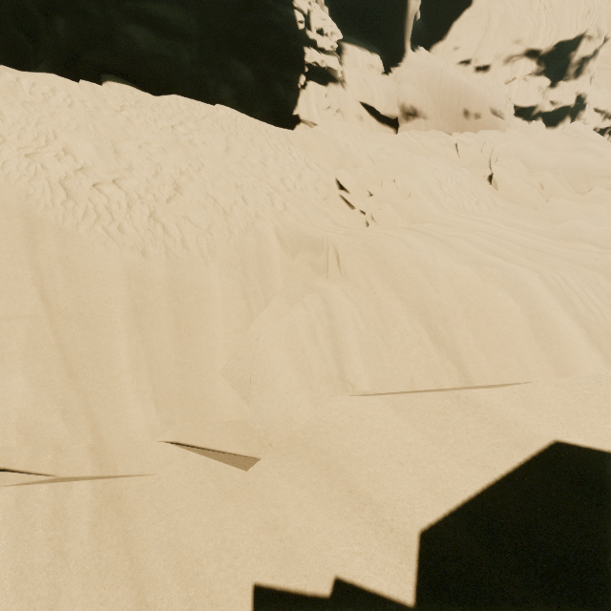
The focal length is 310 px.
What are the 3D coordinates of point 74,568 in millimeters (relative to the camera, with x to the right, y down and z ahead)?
(-1996, 2277, 2645)

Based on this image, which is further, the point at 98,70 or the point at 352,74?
the point at 352,74

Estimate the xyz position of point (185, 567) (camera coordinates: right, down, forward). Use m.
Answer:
(-0.98, 2.14, 2.49)

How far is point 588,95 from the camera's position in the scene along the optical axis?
3753 cm

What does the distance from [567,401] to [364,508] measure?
1.91 meters

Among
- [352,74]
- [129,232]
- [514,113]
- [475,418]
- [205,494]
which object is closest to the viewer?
[475,418]

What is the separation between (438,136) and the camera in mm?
17891

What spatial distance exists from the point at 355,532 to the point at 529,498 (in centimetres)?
123

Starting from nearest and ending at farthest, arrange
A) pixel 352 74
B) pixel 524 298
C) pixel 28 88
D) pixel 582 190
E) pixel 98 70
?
pixel 524 298 → pixel 28 88 → pixel 582 190 → pixel 98 70 → pixel 352 74

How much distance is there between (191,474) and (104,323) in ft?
11.1

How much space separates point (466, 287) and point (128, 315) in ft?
19.1

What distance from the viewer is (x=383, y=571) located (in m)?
2.04

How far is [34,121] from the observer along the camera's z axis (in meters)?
6.56

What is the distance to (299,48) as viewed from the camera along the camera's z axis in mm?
18484

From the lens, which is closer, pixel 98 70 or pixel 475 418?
pixel 475 418

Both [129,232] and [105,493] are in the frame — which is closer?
[105,493]

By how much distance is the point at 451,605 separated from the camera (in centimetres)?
183

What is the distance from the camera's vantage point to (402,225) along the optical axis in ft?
28.0

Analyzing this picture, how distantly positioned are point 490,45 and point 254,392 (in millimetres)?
42468

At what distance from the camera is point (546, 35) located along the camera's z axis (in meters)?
29.6

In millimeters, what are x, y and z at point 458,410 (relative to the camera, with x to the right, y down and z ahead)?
(1370, 934, 2730)

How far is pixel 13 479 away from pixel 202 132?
10.1 m

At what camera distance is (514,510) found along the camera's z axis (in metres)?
2.09
